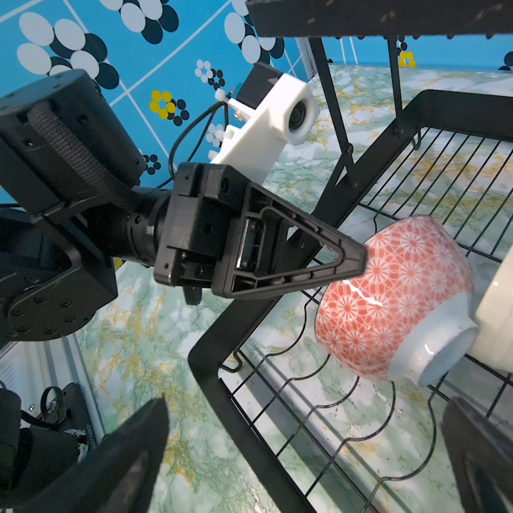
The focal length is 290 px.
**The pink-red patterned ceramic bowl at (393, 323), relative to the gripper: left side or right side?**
right

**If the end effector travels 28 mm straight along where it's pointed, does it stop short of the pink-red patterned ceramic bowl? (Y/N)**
Y

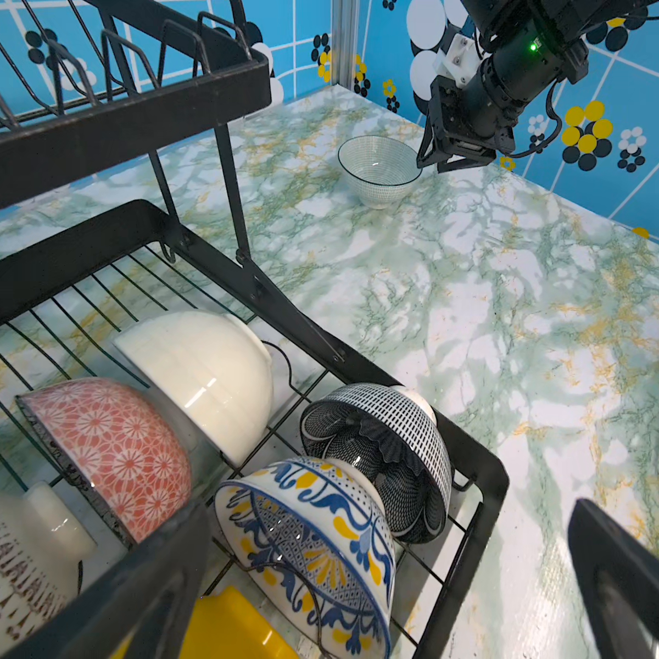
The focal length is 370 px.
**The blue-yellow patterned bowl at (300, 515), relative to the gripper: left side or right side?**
left

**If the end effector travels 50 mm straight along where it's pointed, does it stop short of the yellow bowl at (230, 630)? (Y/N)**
N

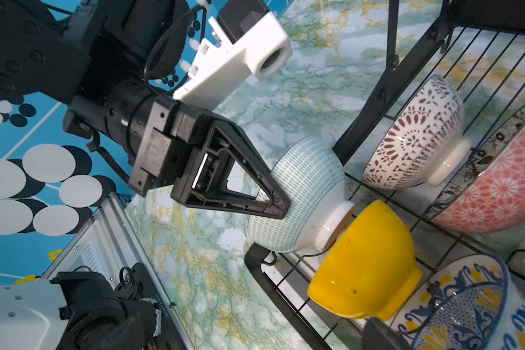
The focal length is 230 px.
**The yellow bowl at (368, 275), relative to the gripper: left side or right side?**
right

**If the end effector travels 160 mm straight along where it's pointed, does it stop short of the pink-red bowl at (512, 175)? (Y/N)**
N

